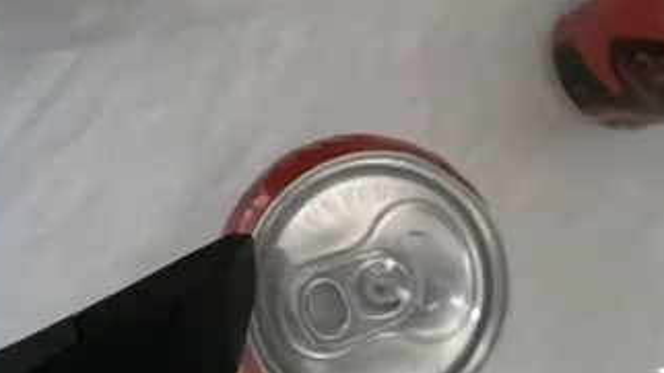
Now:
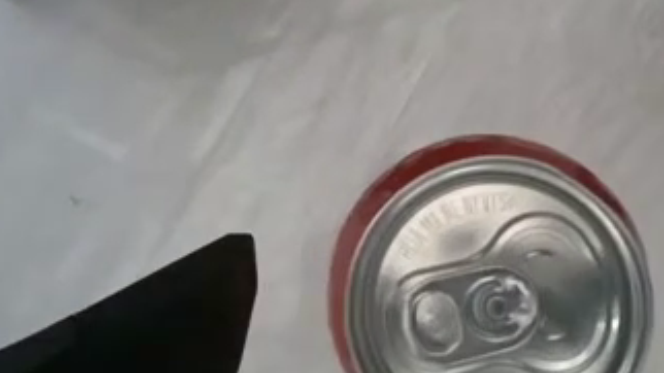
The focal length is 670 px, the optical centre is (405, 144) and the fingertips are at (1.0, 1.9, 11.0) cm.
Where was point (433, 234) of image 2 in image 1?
[320, 225]
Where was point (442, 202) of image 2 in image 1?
[326, 195]
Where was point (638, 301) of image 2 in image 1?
[498, 278]
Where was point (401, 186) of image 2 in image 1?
[289, 180]
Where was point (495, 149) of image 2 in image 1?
[371, 146]
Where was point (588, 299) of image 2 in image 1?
[457, 275]
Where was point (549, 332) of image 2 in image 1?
[427, 304]
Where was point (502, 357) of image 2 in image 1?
[386, 331]
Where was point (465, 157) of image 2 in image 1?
[346, 152]
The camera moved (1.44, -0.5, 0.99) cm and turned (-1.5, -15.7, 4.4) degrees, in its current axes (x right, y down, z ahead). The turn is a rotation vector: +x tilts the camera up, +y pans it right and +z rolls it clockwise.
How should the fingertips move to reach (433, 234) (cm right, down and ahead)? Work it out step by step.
In image 1: (320, 225)
Lens distortion: small
Corrected for the turn = (320, 225) rotated by (1.5, 15.7, -4.4) degrees = (510, 207)
Disparity in x = 510 - 433 = 77 px
Pixels from centre = 510 - 405 = 105 px
Depth = (focal length · move right - pixels from centre · move ahead) / disparity = (670 · 1.44 - 105 · 0.99) / 77 = (964.8 - 103.95) / 77 = 860.85 / 77 = 11.2 cm
Right of the camera = (x - centre x) · depth / focal length = (433 - 405) · 11.2 / 670 = 0.5 cm
Down from the camera = (y - centre y) · depth / focal length = (234 - 144) · 11.2 / 670 = 1.5 cm
Offset = (right, down, depth) - fingertips = (0.5, 1.5, 11.2) - (1.0, 1.9, 11.0) = (-0.5, -0.4, 0.2) cm
If I closed now, would that point be between the fingertips? yes
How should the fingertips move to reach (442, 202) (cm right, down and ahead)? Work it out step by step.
In image 1: (326, 195)
Lens distortion: small
Corrected for the turn = (326, 195) rotated by (1.5, 15.7, -4.4) degrees = (514, 176)
Disparity in x = 514 - 442 = 72 px
Pixels from centre = 514 - 405 = 109 px
Depth = (focal length · move right - pixels from centre · move ahead) / disparity = (670 · 1.44 - 109 · 0.99) / 72 = (964.8 - 107.91) / 72 = 856.89 / 72 = 11.9 cm
Right of the camera = (x - centre x) · depth / focal length = (442 - 405) · 11.9 / 670 = 0.7 cm
Down from the camera = (y - centre y) · depth / focal length = (202 - 144) · 11.9 / 670 = 1.0 cm
Offset = (right, down, depth) - fingertips = (0.7, 1.0, 11.9) - (1.0, 1.9, 11.0) = (-0.3, -0.9, 0.9) cm
If I closed now, would that point be between the fingertips? maybe
